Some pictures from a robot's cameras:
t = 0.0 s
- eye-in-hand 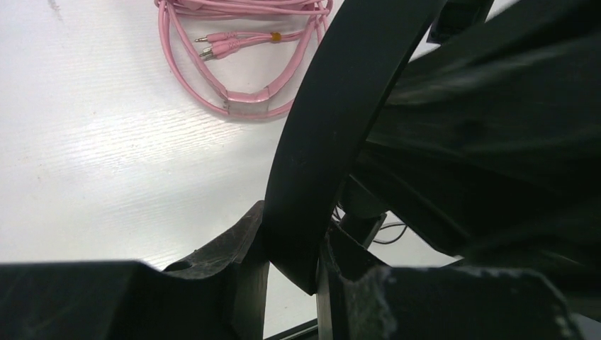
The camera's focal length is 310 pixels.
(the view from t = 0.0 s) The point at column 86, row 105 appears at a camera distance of 323 mm.
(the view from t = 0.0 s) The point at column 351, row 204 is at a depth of 142 mm.
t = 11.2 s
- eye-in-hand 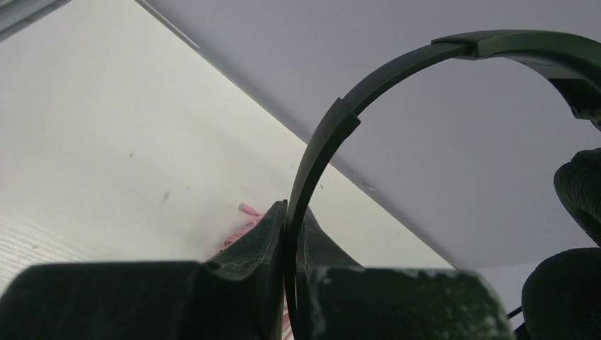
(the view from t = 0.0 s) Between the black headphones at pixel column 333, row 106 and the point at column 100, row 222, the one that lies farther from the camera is the point at column 100, row 222.
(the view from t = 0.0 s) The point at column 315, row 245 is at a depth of 97 mm.
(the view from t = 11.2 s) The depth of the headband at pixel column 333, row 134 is 95 mm.
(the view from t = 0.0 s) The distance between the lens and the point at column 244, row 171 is 374 mm.
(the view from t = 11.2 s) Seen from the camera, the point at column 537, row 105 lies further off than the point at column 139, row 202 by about 67 mm.
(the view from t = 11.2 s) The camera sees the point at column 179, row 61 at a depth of 536 mm.
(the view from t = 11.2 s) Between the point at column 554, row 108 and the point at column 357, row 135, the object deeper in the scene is the point at column 357, row 135.
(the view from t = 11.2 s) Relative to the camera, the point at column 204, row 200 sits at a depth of 484 mm.
